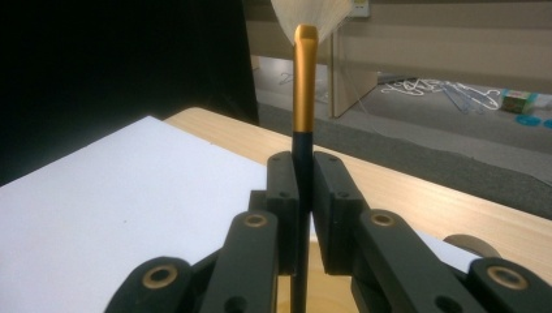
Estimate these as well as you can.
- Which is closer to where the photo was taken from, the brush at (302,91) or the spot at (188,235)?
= brush at (302,91)
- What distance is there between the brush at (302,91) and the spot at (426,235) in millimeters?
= 240
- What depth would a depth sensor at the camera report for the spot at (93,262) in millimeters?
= 281
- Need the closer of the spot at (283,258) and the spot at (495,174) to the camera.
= spot at (283,258)
